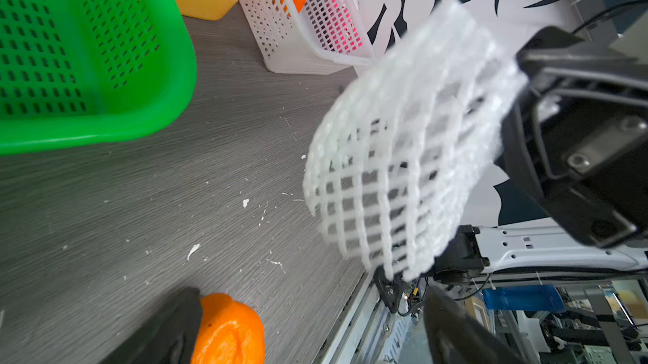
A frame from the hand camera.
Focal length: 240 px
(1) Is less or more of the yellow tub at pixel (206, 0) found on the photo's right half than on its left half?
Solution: less
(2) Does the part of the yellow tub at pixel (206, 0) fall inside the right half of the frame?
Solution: no
